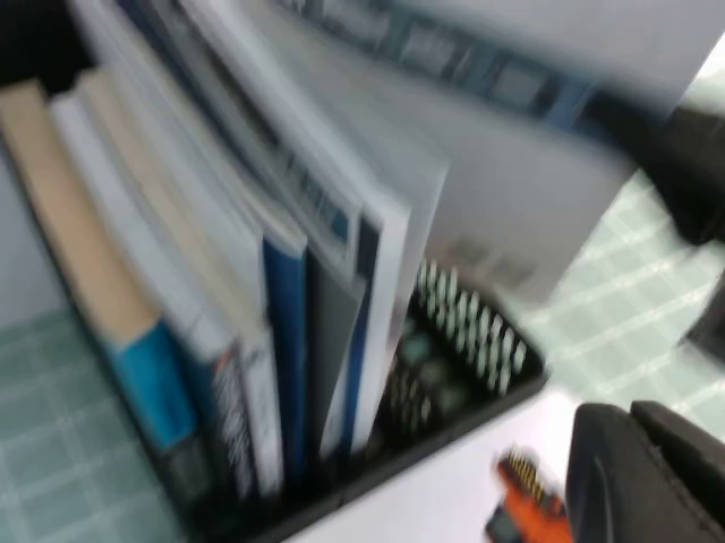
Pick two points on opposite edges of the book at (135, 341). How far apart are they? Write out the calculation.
Physical span ≈ 24.6 cm
Endpoints: (6, 91), (209, 483)
Span in the image = sqrt((209 - 6)^2 + (483 - 91)^2) = 441 px
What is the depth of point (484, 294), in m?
0.517
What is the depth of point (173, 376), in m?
0.311
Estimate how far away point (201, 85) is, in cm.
30.2
